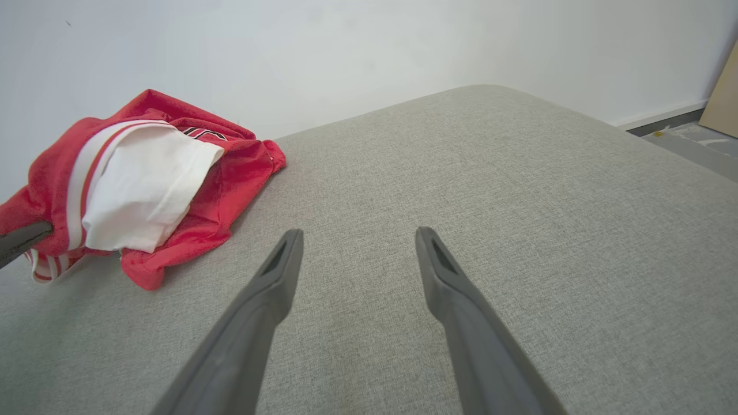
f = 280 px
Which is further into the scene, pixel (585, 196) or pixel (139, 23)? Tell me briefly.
Probably pixel (139, 23).
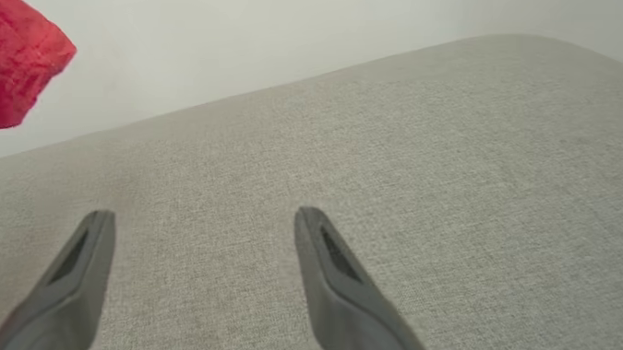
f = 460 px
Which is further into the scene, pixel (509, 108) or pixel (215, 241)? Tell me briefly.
Probably pixel (509, 108).
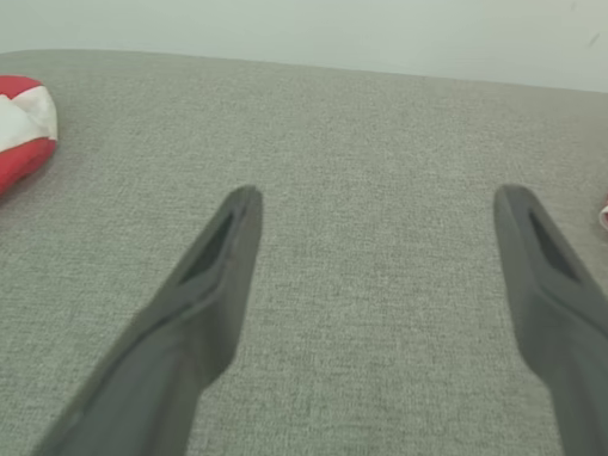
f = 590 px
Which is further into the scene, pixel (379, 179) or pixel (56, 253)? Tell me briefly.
Probably pixel (379, 179).
